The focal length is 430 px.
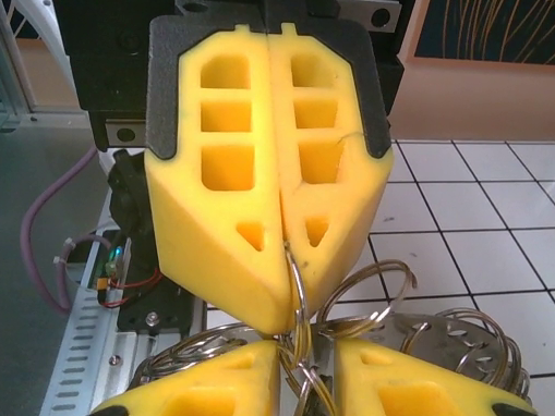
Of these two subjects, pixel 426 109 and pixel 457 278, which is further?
pixel 426 109

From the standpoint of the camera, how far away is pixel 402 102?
744mm

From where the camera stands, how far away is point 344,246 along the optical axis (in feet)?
0.27

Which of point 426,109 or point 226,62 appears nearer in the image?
point 226,62

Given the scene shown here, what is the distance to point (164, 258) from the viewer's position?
9.7 cm

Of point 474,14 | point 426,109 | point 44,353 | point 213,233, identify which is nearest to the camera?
point 213,233

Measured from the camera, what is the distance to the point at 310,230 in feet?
0.27

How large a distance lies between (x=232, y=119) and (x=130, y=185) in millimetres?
310

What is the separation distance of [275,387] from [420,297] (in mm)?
437

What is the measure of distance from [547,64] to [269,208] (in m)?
0.83

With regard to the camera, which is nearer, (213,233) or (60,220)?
(213,233)

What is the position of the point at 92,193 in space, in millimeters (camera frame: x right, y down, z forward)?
(-240, -19, 568)

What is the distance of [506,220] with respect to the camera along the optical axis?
58.1 centimetres

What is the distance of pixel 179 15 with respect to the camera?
0.323 feet

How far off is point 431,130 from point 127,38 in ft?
2.42

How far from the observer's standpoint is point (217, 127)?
92 millimetres

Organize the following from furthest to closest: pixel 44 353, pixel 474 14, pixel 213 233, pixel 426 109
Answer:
pixel 426 109 → pixel 474 14 → pixel 44 353 → pixel 213 233

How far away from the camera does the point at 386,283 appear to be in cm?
49.1

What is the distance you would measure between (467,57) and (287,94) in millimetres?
715

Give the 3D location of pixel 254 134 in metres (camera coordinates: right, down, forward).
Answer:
(-0.005, -0.015, 0.087)

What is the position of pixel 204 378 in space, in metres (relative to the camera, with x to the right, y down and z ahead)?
(-0.012, 0.029, 0.073)

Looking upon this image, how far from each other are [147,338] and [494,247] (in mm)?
430

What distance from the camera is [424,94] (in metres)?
0.73
